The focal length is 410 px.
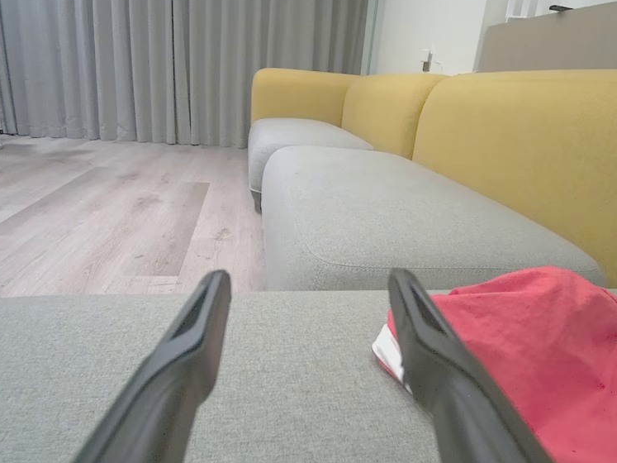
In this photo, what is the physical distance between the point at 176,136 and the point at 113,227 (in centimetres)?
212.3

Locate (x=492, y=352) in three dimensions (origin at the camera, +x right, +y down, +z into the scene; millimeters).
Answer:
(117, 77, 252)

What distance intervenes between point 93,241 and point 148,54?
2.40 meters

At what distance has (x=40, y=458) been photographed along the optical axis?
208 mm

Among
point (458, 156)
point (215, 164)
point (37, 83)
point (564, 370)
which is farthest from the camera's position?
point (37, 83)

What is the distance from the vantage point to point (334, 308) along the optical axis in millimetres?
396

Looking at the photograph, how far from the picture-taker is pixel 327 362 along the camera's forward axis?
300 mm

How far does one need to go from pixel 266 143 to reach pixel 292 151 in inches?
16.02

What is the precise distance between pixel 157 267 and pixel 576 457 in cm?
122.2

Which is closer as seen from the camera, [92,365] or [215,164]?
[92,365]

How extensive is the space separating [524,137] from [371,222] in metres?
0.55

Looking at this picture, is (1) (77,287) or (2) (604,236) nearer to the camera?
(2) (604,236)

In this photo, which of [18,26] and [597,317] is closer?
[597,317]

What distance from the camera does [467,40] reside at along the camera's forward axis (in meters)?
1.84

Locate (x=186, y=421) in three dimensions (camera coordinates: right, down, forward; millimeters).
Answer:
(-22, 34, 71)

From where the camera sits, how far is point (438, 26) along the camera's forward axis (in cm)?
211.7

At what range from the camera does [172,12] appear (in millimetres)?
3176

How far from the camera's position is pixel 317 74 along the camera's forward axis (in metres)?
2.73

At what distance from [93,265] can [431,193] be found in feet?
3.32

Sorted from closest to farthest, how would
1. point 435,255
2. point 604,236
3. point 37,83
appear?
point 435,255 → point 604,236 → point 37,83

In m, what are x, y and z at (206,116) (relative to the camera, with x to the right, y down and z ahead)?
(-0.859, -0.974, 3.450)

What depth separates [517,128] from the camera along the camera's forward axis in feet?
3.37

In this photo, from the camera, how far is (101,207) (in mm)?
1750
